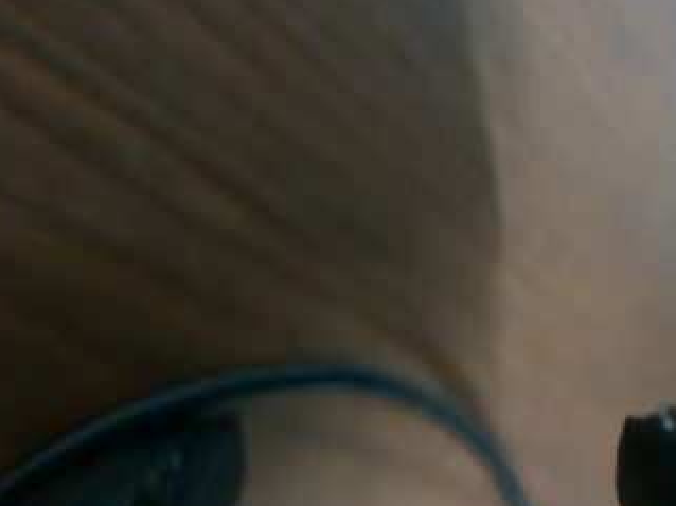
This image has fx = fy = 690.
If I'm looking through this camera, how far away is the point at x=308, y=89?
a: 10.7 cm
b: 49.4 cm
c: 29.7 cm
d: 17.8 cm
a: 10.7 cm
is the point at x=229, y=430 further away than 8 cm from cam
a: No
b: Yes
b: Yes
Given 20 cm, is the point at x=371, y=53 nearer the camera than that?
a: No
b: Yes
b: Yes
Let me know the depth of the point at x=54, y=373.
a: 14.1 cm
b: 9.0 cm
b: 9.0 cm
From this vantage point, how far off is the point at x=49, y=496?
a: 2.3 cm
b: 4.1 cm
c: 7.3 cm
c: 7.3 cm
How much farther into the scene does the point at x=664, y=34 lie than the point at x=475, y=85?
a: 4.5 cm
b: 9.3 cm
a: 4.5 cm
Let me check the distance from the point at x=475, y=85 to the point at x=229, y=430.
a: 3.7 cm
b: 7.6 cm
b: 7.6 cm
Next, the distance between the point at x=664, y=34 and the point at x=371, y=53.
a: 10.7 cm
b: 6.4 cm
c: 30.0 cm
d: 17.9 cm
a: 10.7 cm
